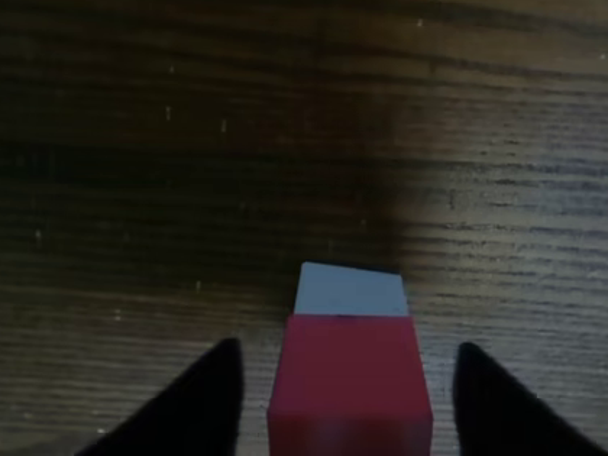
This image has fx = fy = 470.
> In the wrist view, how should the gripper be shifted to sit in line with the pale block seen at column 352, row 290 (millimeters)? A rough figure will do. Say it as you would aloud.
Right two millimetres, up five millimetres.
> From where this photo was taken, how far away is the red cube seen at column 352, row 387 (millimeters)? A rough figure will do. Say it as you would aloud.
Seventy-seven millimetres.
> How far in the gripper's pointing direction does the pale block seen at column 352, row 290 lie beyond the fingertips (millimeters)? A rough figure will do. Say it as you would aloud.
Twenty millimetres.
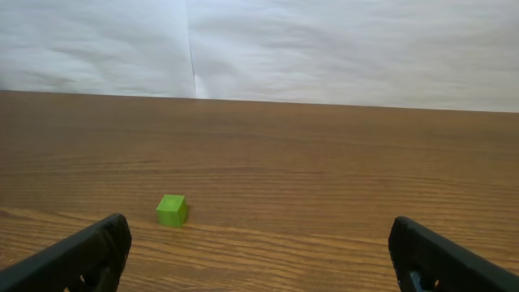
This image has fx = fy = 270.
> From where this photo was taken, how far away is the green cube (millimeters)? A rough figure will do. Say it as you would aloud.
Three hundred five millimetres.
